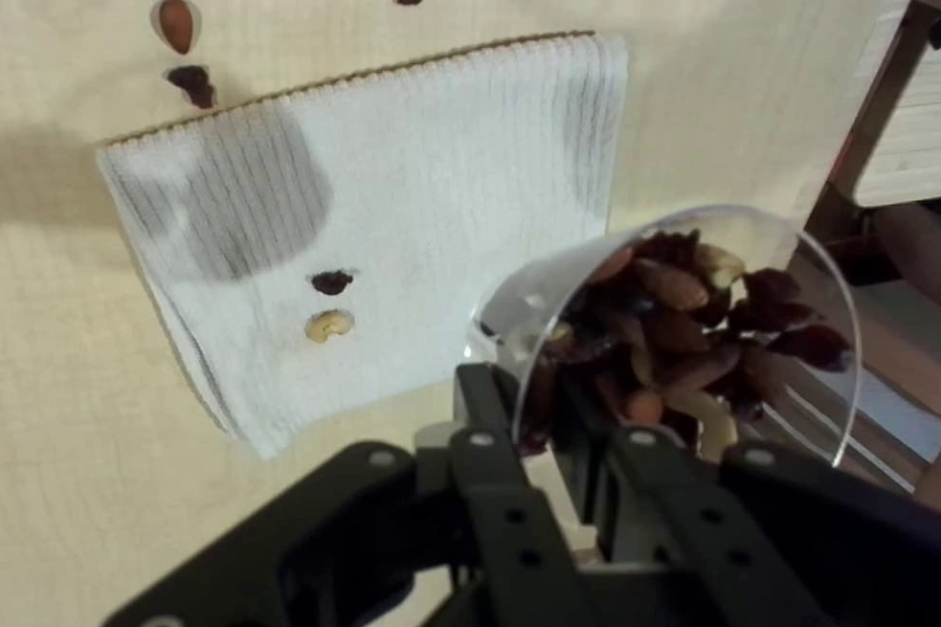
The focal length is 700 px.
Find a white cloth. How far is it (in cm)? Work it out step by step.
Location: (444, 210)
Endpoints: (158, 312), (616, 135)
Apparent size = √((616 - 158)² + (312 - 135)²) = 491 px
Real size ≈ 23.3 cm
Depth = focal length · real size / apparent size = 700 · 23.3 / 491 = 33.2 cm
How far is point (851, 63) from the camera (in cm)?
35.6
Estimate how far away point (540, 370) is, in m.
0.160
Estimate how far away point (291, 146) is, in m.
0.294
